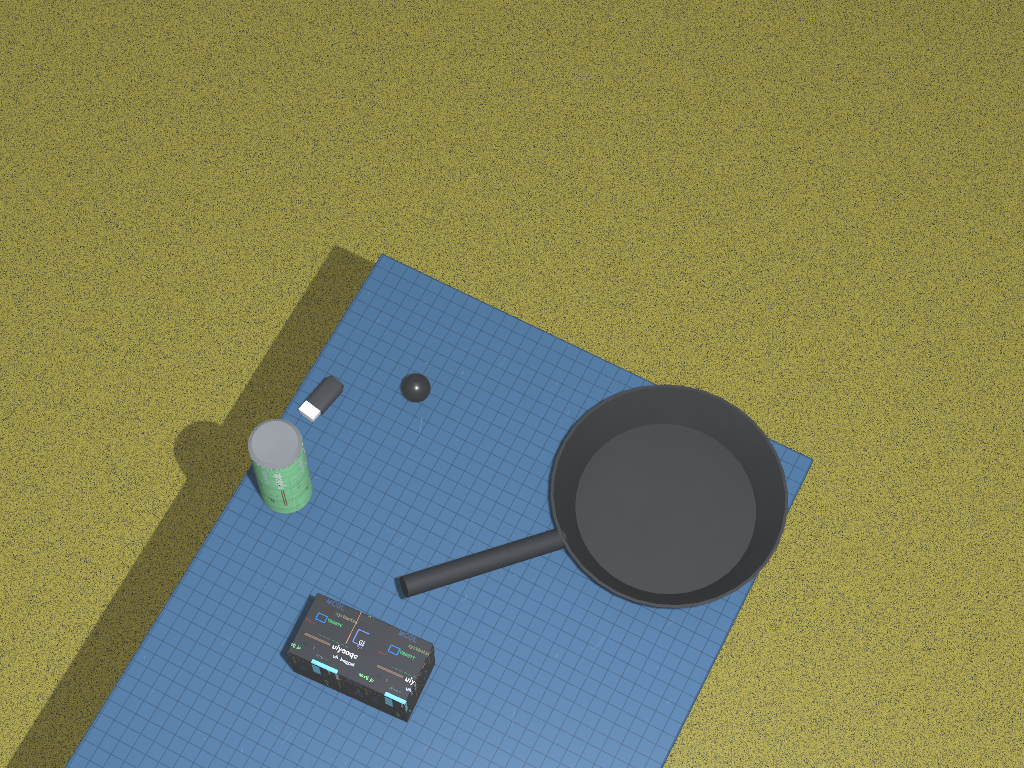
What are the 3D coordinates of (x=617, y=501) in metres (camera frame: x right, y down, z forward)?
(0.109, 0.121, 2.018)

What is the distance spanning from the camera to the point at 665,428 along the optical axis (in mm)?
2052

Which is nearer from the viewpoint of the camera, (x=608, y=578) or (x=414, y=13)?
(x=608, y=578)

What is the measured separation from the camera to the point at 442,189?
3.064 meters

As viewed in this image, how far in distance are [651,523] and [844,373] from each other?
1.020m

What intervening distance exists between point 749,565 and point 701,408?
175mm

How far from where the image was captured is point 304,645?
1.881m

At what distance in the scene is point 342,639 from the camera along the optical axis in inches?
74.17

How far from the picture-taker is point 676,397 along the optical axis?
2.033 metres

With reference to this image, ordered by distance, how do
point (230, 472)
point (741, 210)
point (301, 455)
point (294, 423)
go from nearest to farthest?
point (301, 455) < point (294, 423) < point (230, 472) < point (741, 210)

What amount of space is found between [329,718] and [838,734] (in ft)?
3.401

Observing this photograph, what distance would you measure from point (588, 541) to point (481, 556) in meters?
0.128

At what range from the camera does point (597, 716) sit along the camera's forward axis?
76.08 inches

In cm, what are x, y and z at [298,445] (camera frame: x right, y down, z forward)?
(-20.6, 5.9, 189.8)

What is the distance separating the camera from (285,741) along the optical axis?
1.917 m

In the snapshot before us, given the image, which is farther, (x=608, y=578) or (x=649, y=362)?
(x=649, y=362)

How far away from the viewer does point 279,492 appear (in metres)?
1.949
